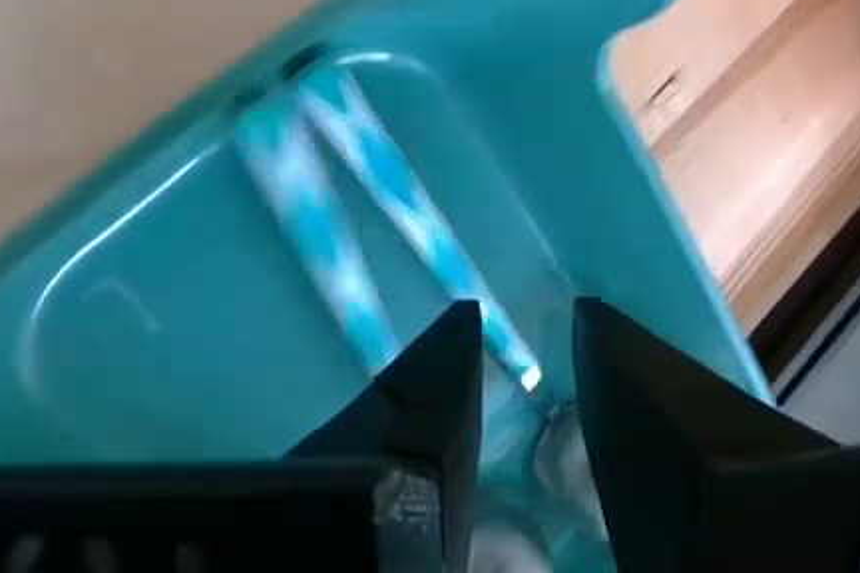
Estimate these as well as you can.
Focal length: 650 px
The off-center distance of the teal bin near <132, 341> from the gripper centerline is 9 cm left.
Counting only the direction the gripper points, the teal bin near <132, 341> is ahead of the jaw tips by 3 cm.
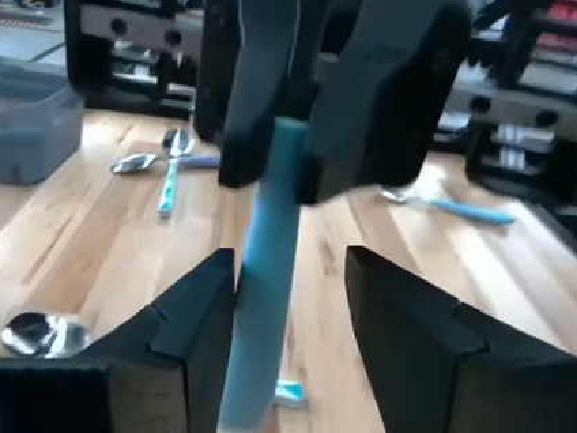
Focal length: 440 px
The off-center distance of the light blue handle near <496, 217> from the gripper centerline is 25 cm right.
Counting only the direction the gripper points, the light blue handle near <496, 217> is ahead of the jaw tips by 34 cm.
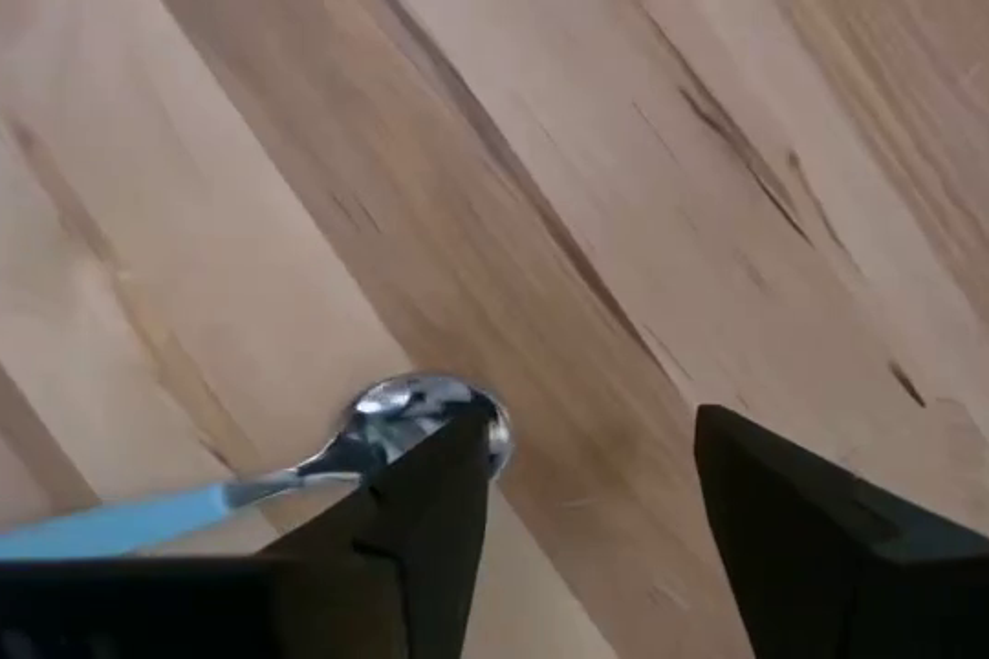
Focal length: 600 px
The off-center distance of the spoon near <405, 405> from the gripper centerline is 4 cm left.
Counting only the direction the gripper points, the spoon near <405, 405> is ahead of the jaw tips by 2 cm.
